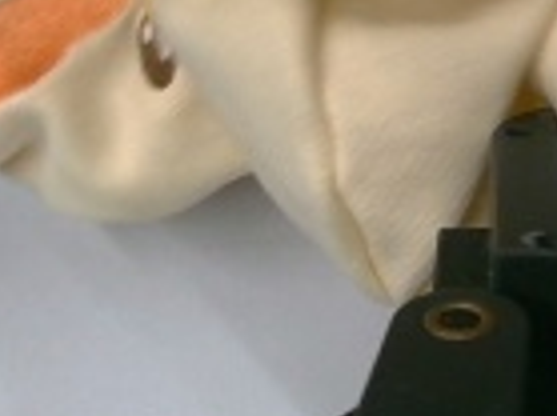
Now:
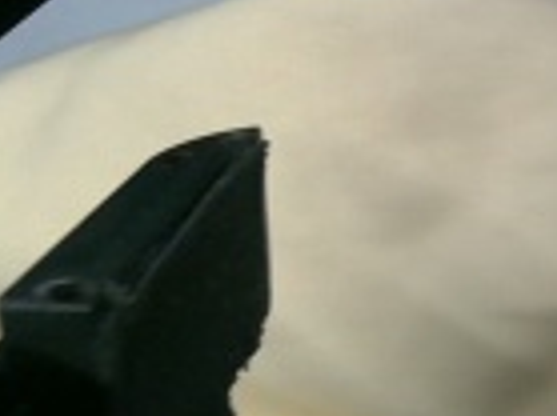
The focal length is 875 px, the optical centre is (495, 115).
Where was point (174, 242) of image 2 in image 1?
on the gripper
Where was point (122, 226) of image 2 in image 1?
on the gripper
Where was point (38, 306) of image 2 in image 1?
on the gripper
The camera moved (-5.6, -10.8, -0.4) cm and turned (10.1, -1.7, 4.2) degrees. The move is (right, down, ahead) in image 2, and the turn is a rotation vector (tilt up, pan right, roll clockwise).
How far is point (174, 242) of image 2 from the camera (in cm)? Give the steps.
In image 1: it moves with the camera, so can't triangulate
Estimated depth ~ 7.0 cm
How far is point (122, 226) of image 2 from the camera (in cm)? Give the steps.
In image 1: it moves with the camera, so can't triangulate
Estimated depth ~ 7.2 cm
